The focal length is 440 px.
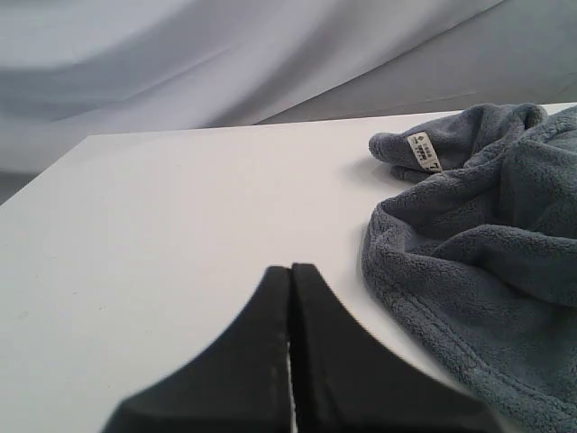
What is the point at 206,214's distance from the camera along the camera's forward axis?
506 mm

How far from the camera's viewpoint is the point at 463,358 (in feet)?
0.955

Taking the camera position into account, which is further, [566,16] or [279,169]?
[566,16]

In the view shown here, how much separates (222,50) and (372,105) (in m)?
0.387

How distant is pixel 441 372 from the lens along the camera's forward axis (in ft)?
0.958

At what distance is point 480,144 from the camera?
1.403 feet

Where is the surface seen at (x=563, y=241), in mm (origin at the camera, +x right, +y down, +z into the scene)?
(174, 28, 282)

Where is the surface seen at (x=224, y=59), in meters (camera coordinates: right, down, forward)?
(-0.149, -0.332, 1.077)

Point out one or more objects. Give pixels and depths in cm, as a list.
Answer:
- white table (163, 234): 48.4 cm
- towel (487, 271): 33.0 cm
- little white tag (424, 152): 46.4 cm

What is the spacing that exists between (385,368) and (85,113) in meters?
1.302

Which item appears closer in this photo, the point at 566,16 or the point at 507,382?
the point at 507,382

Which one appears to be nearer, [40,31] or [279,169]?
[279,169]

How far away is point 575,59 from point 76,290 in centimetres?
107.1

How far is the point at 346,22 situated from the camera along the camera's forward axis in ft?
3.240

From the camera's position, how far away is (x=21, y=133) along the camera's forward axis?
1278 millimetres

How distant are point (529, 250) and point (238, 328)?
27.8cm

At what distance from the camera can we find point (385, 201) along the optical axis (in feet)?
1.386

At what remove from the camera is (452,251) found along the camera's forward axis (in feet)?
1.123
